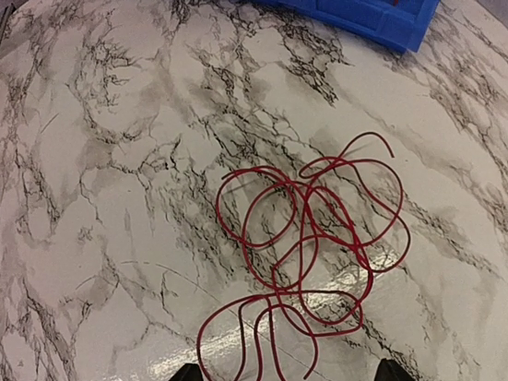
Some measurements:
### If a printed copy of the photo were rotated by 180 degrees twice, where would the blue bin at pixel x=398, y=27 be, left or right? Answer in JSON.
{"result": "right"}

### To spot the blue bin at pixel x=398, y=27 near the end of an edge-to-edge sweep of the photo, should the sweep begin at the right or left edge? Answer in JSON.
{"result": "left"}

